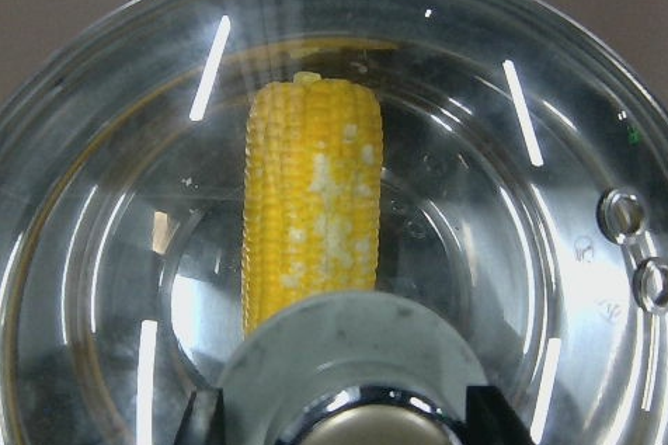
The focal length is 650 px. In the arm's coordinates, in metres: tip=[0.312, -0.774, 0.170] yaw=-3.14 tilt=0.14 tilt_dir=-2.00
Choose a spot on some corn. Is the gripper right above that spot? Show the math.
Corn: at (313, 127)
Going straight down, the gripper lands at: (341, 419)
Offset right in the image: about 0.000 m
Offset up in the image: about 0.078 m
Image right, in the arm's axes = (cos(yaw), sin(yaw)) = (cos(-3.14), sin(-3.14)) = (-1.000, -0.002)
Image up, in the arm's axes = (-sin(yaw), cos(yaw)) = (0.002, -1.000)
Move = offset right * image right + offset up * image up = 0.000 * (-1.000, -0.002) + 0.078 * (0.002, -1.000) = (0.000, -0.078) m
Target = tip + move = (0.312, -0.774) + (0.000, -0.078) = (0.312, -0.852) m
Length of the move = sqrt(0.000^2 + (-0.078)^2) = 0.078 m
Lined up (within 0.02 m)? 0.078 >= 0.02, so no
